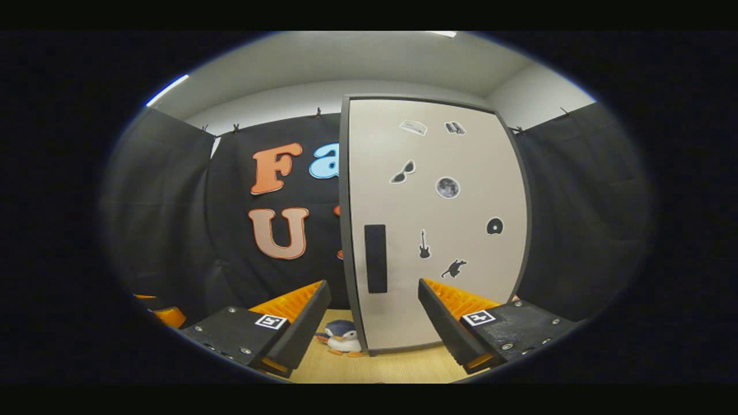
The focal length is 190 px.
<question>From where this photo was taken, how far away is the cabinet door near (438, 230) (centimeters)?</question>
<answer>From the lens, the cabinet door near (438, 230) is about 30.6 cm away.</answer>
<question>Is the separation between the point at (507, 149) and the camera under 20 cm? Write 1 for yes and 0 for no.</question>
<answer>0</answer>
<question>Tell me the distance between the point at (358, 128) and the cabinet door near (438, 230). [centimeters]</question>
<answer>Measured in 3D, the distance from the point at (358, 128) to the cabinet door near (438, 230) is 25.9 cm.</answer>
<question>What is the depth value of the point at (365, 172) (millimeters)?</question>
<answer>The camera is separated from the point at (365, 172) by 310 mm.</answer>
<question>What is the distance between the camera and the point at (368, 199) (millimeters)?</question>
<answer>The z-distance from the camera to the point at (368, 199) is 306 mm.</answer>
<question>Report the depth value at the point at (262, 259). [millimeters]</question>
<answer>The point at (262, 259) sits 799 mm from the camera.</answer>
